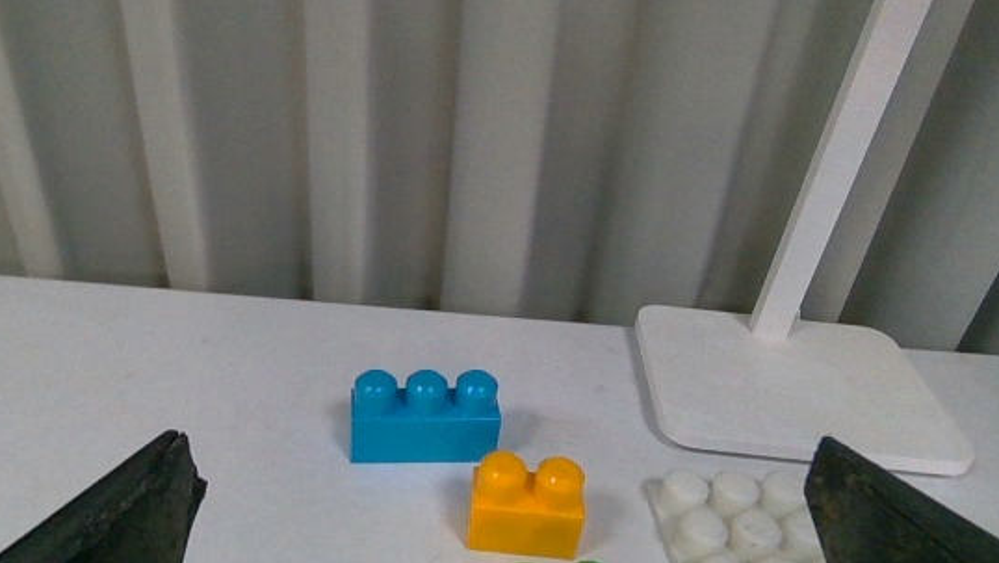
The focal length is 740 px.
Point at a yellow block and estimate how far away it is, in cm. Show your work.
Pixel: (528, 504)
Endpoints: (470, 498), (586, 511)
Span in pixels = √((586 − 470)² + (511 − 498)²) = 117 px
Actual span ≈ 6.6 cm
Distance from the camera = focal length × actual span ÷ span in pixels = 740 × 6.6 ÷ 117 = 41.7 cm
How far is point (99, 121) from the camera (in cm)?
66.5
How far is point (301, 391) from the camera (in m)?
0.560
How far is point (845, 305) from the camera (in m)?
0.728
